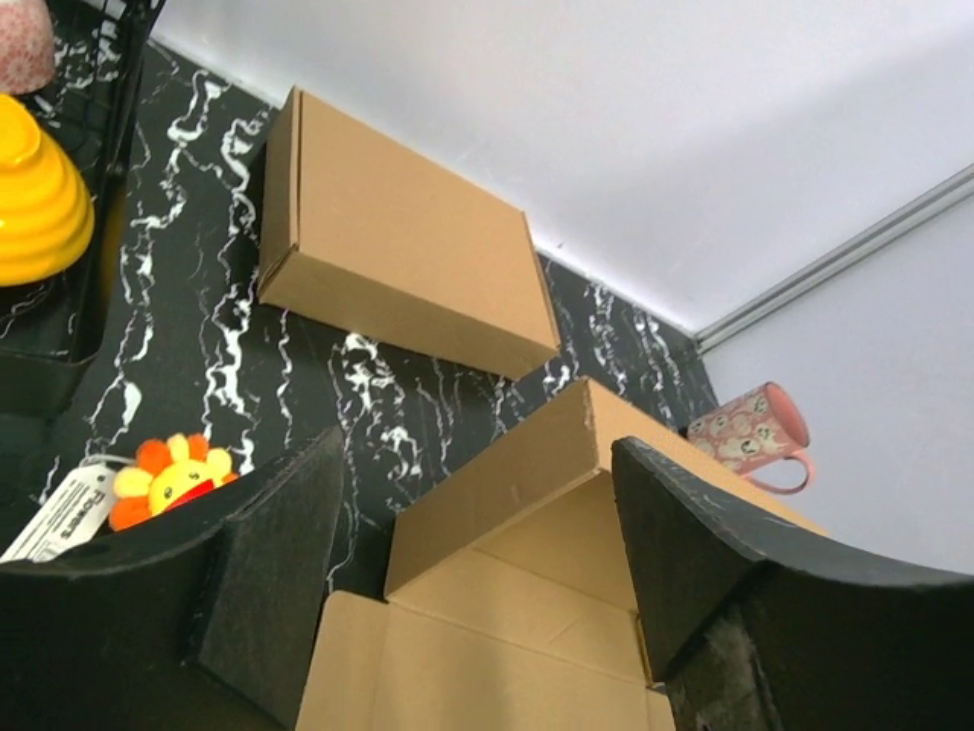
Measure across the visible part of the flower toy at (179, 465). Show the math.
Real size: about 5.5 cm
Opposite edges: (116, 493), (218, 449)
Size in pixels = sqrt((218 - 116)^2 + (493 - 449)^2) = 111 px
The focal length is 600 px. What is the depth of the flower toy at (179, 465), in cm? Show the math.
Depth = focal length * real size / size in pixels = 600 * 5.5 / 111 = 29.7 cm
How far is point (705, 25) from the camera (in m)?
0.569
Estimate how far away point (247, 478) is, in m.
0.107
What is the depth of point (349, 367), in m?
0.452
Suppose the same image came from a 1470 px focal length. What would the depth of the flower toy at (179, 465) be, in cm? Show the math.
Depth = focal length * real size / size in pixels = 1470 * 5.5 / 111 = 72.8 cm
